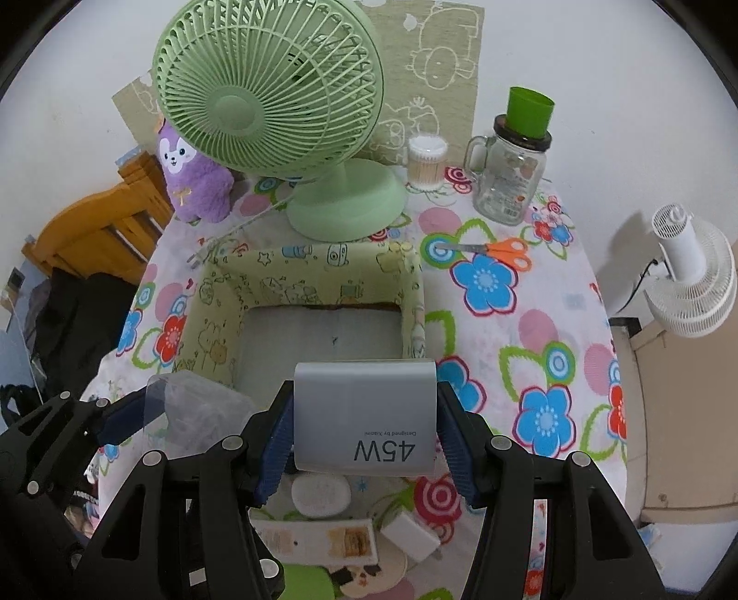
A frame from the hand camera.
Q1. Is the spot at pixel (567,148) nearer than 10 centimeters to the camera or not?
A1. no

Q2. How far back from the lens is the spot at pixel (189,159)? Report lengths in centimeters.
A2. Roughly 31.2 centimeters from the viewpoint.

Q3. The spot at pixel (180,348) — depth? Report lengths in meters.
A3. The depth is 0.200 meters.

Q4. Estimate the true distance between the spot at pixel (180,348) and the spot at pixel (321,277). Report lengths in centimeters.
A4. It comes to 14.1 centimeters.

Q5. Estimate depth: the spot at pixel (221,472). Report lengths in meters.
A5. Around 0.061 meters.

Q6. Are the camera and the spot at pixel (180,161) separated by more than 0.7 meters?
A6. no

